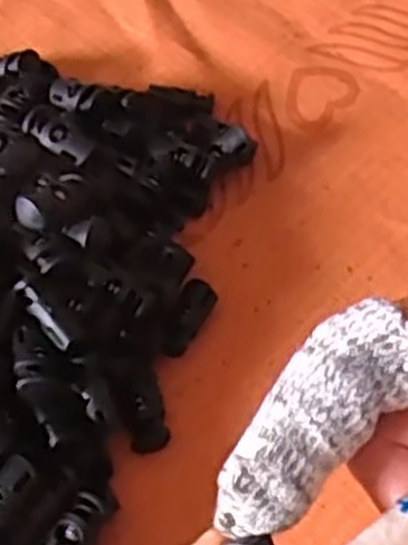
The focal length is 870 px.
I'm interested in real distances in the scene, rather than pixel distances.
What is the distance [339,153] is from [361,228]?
0.037 metres

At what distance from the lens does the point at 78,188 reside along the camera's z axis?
0.975ft

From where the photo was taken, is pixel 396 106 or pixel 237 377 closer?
pixel 237 377

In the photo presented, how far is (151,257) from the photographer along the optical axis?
0.971 feet

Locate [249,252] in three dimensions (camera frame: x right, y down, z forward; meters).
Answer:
(0.017, -0.008, 0.326)

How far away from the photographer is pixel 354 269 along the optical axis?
32.2 centimetres

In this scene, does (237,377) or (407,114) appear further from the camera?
(407,114)

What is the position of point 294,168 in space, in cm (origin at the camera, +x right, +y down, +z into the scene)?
(3.6, -4.1, 34.7)

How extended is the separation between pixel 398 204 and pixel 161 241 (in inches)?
3.87

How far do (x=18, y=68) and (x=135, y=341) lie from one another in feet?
0.434

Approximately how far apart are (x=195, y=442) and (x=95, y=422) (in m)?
0.037

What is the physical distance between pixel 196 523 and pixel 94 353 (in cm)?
6.2

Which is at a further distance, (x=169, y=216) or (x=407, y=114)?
(x=407, y=114)

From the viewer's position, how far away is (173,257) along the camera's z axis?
0.976 ft

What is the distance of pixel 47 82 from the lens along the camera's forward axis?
35.1 centimetres

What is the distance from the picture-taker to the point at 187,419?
292 mm

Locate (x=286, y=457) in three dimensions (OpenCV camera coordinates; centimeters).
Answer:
(1.6, 3.6, 17.5)

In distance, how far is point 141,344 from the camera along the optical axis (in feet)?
0.952

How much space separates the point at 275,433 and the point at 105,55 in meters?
0.247

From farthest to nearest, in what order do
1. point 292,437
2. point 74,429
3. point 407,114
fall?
point 407,114, point 74,429, point 292,437

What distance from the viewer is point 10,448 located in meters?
0.255

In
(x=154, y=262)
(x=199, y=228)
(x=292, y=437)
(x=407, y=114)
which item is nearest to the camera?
(x=292, y=437)

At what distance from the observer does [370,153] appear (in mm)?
353
